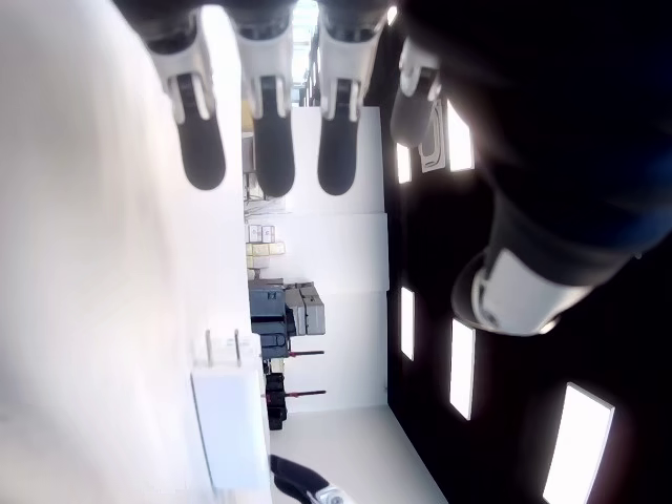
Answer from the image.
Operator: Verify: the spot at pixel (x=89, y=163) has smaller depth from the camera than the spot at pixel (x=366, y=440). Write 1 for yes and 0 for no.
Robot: 1
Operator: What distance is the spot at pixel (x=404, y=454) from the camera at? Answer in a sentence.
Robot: As far as I can tell, the spot at pixel (x=404, y=454) is 3.58 meters from the camera.
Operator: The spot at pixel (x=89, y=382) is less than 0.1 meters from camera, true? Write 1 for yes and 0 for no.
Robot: 1
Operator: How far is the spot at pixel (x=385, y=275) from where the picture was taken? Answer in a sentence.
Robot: The spot at pixel (x=385, y=275) lies at roughly 4.18 meters from the camera.
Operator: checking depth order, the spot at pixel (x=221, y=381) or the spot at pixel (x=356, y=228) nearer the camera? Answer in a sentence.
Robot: Comparing how far the spot at pixel (x=221, y=381) and the spot at pixel (x=356, y=228) are from the camera, the nearer is the spot at pixel (x=221, y=381).
